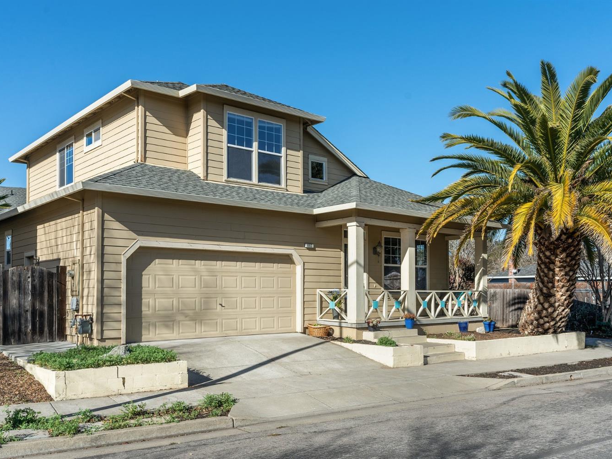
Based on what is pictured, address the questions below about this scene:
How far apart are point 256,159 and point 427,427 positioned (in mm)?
10308

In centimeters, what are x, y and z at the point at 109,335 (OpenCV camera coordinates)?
(-432, 233, 1304)

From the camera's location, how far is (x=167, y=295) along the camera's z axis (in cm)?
1407

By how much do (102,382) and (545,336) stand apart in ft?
41.2

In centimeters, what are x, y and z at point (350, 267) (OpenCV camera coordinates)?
(119, 101, 1556)

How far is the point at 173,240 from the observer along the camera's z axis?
14.1 m

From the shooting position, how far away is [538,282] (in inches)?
672

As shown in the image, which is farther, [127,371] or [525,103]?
[525,103]

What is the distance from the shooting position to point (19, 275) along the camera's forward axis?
44.9ft

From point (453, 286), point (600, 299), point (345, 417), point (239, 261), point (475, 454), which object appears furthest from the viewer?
point (453, 286)

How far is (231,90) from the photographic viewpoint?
17.7 m

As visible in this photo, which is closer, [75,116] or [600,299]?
[75,116]

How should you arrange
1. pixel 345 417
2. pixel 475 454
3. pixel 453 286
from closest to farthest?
1. pixel 475 454
2. pixel 345 417
3. pixel 453 286

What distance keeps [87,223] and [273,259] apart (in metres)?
4.96

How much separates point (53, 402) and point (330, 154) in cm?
1257

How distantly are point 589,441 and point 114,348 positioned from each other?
312 inches

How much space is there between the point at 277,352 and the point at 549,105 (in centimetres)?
996

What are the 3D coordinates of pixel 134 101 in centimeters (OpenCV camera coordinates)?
(-457, -341, 1584)

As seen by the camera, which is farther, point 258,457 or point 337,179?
point 337,179

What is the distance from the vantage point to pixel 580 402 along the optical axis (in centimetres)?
998

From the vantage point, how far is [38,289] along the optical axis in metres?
13.9

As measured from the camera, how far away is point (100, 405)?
9.23m

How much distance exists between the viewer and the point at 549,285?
1680 centimetres
